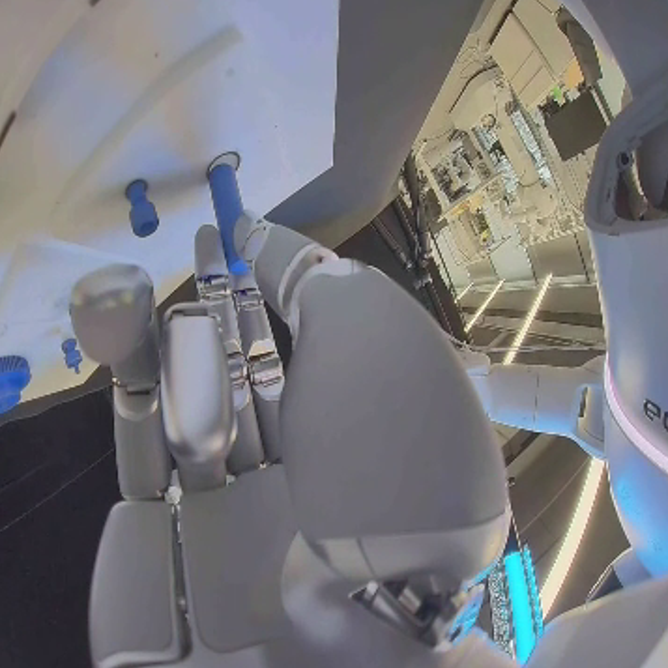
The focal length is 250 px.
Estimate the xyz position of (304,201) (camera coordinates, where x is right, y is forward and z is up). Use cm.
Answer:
(-3.3, 26.6, 12.0)

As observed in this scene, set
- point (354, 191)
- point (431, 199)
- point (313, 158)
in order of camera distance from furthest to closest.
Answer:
1. point (431, 199)
2. point (354, 191)
3. point (313, 158)

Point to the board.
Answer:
(94, 88)

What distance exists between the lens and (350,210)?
0.429 m

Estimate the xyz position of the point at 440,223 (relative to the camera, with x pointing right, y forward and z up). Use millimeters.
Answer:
(1458, 3112, 1163)

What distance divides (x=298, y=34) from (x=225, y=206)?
8.3cm

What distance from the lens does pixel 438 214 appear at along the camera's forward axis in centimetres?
299.5

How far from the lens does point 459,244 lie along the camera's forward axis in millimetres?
3189

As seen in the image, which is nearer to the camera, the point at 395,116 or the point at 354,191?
the point at 395,116

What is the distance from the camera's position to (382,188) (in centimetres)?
43.7

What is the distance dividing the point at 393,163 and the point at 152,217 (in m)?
0.355

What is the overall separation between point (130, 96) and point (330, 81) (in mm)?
119

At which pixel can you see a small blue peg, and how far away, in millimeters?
(145, 204), 88 millimeters

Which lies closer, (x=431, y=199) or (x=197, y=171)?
(x=197, y=171)

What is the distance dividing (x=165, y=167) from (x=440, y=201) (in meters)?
3.317

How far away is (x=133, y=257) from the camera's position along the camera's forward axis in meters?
0.134

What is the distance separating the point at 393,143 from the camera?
0.278 meters

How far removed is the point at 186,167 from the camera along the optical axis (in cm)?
10.8

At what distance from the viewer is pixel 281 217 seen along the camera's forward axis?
267 mm
